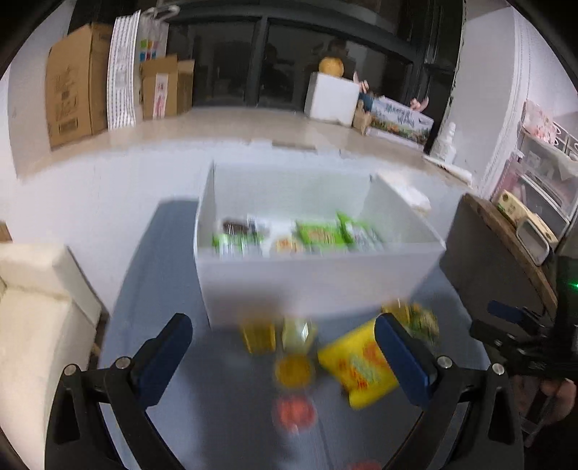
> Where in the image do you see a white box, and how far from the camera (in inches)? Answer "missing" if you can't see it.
(310, 285), 8.2 inches
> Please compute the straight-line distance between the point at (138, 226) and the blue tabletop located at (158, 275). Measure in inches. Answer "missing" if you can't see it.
10.1 inches
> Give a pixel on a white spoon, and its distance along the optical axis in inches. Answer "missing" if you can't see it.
missing
